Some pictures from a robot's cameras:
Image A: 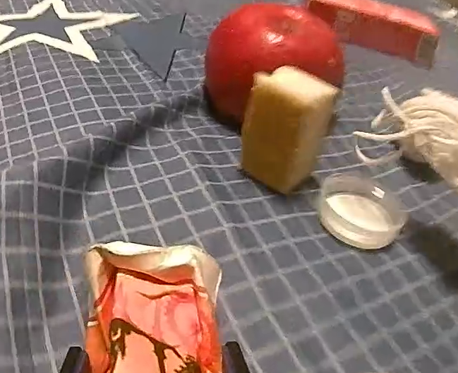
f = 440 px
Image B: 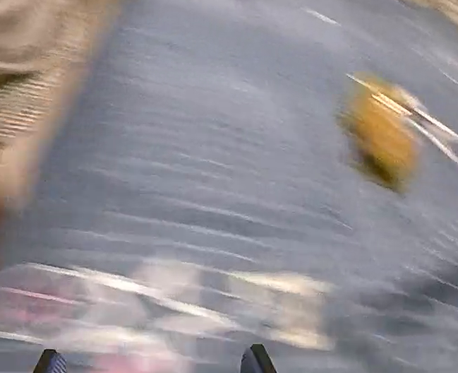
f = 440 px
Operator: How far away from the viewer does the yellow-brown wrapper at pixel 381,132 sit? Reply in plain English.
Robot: Looking through the camera, the yellow-brown wrapper at pixel 381,132 is about 330 mm away.
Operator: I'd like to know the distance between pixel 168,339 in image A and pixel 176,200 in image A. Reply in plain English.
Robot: Pixel 176,200 in image A lies at a distance from pixel 168,339 in image A of about 87 mm.
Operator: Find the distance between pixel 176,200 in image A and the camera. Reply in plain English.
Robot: Along the camera's viewing axis, pixel 176,200 in image A is 180 mm out.
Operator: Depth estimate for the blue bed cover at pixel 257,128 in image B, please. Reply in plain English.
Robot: The blue bed cover at pixel 257,128 in image B sits 330 mm from the camera.
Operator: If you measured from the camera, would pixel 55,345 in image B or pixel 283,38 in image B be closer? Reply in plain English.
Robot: Between pixel 55,345 in image B and pixel 283,38 in image B, the one that comes first in depth is pixel 55,345 in image B.
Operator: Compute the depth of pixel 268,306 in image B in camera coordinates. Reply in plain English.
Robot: Pixel 268,306 in image B lies at roughly 201 mm from the camera.
